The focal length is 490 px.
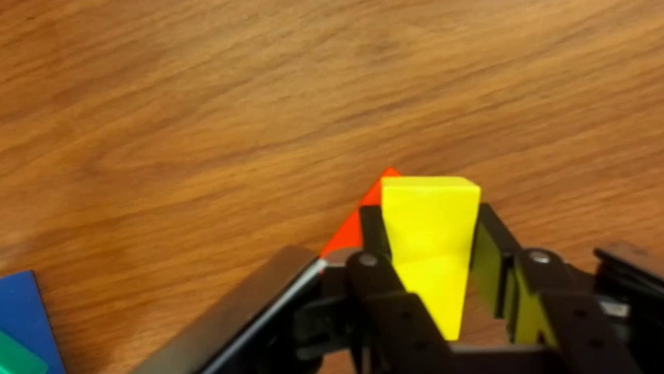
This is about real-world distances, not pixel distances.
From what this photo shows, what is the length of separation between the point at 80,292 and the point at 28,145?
0.238ft

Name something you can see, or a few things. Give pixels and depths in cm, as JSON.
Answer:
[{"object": "red block", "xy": [349, 230], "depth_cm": 19.5}]

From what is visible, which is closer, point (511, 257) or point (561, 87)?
point (511, 257)

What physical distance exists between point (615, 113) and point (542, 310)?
0.405 feet

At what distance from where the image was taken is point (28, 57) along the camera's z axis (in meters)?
0.228

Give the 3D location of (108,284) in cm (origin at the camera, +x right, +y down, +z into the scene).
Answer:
(-10.3, 4.5, 23.2)

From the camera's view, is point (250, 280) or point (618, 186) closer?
point (250, 280)

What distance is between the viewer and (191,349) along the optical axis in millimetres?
94

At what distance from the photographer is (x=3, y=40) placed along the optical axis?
229 mm

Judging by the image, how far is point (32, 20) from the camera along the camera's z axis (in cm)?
22.6

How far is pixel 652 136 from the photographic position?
18.6 centimetres

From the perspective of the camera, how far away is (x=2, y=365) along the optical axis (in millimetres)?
193

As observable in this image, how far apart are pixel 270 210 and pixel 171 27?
9.0cm

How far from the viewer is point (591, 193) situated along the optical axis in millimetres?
191

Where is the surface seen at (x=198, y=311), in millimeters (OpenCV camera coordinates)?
(-60, 56, 226)

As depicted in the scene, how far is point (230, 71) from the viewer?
21.3 cm

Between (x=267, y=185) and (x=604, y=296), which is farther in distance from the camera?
(x=267, y=185)

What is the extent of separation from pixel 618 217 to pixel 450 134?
0.240 feet
